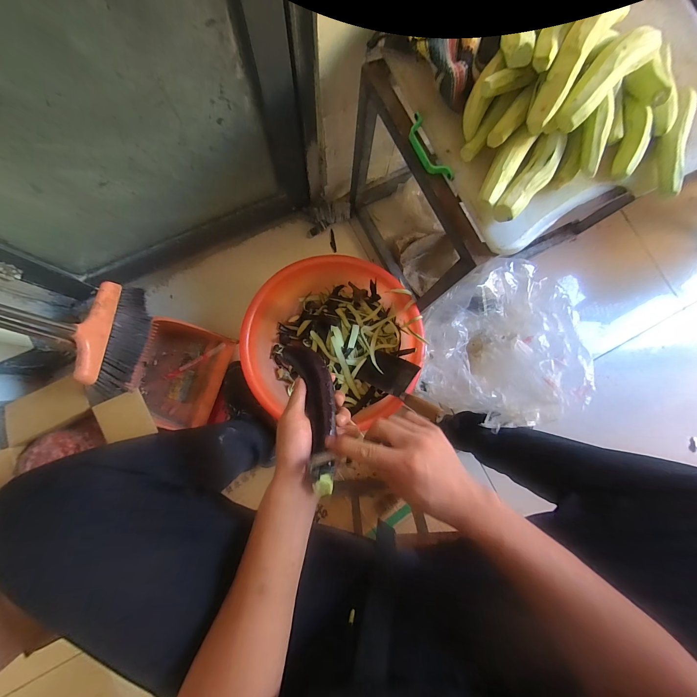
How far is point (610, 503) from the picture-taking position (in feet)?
1.566

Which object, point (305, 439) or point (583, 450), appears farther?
point (583, 450)

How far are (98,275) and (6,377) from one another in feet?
0.989

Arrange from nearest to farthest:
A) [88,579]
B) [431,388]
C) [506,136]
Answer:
[88,579] → [506,136] → [431,388]

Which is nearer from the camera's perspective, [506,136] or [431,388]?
[506,136]

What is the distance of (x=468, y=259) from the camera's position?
1.652 feet

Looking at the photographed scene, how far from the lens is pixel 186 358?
0.825 meters

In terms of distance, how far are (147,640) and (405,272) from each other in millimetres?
854

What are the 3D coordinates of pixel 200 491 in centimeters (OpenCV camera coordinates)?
(-18.8, 18.2, 38.7)

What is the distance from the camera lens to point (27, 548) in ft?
0.901

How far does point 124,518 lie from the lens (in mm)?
330

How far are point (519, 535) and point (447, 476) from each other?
9.1 centimetres

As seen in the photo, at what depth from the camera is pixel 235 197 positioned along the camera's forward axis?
0.779 m

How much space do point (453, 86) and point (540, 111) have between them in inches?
5.16

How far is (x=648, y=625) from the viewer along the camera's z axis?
10.78 inches

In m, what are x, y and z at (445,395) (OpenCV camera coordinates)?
(0.255, 0.124, 0.799)

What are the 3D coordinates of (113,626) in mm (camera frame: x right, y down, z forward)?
(-228, 270, 295)

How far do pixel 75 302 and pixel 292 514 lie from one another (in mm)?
860

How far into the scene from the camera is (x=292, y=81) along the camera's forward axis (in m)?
0.536

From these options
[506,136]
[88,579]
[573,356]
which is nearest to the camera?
[88,579]

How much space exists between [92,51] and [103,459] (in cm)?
50.8

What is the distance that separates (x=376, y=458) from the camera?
1.042 feet
